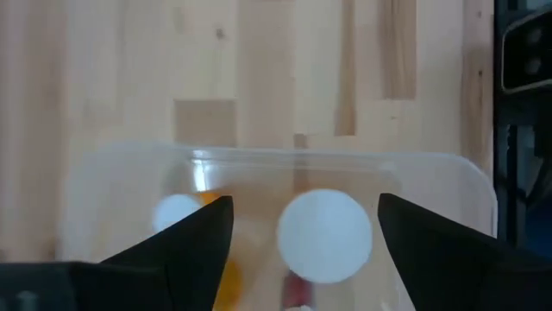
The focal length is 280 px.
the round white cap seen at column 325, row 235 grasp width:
4.4 centimeters.
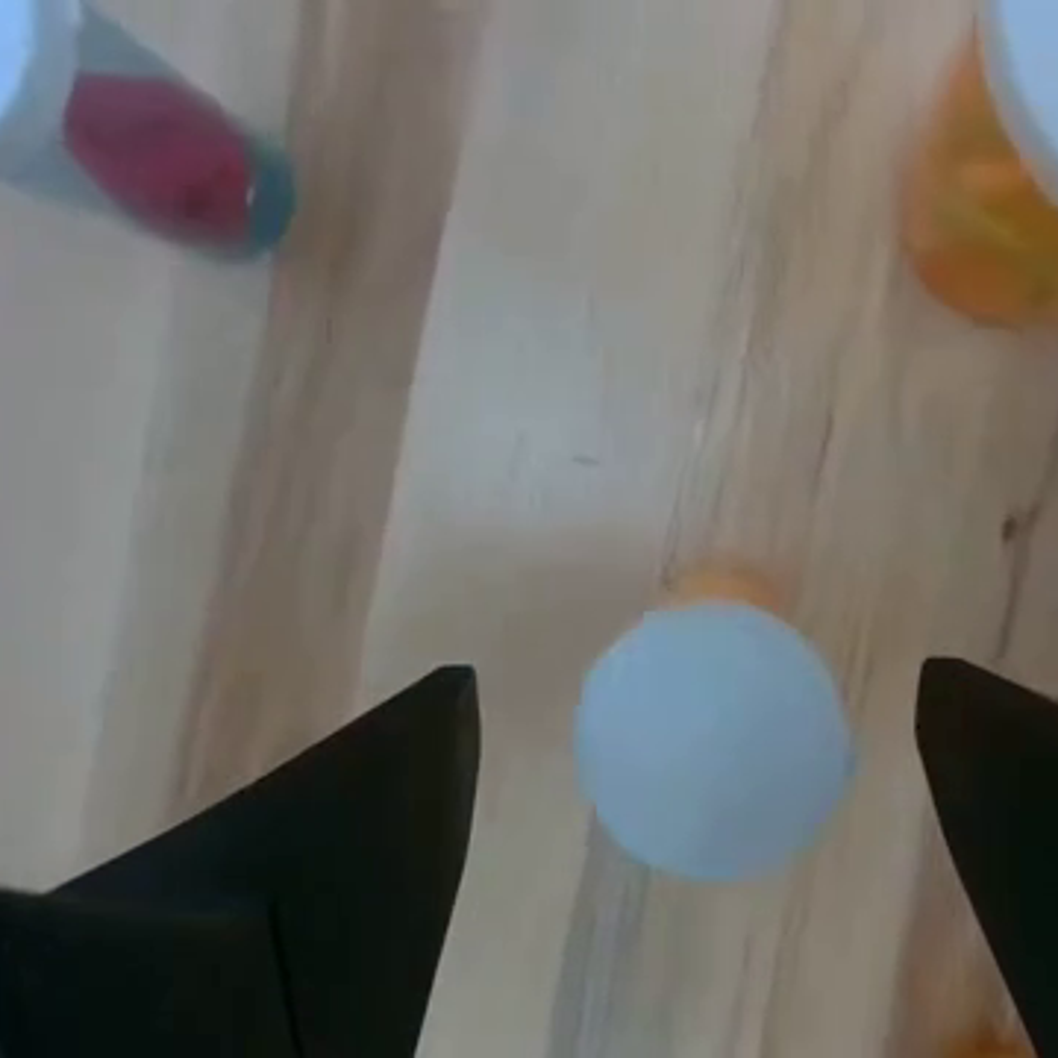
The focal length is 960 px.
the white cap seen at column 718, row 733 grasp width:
2.7 centimeters.
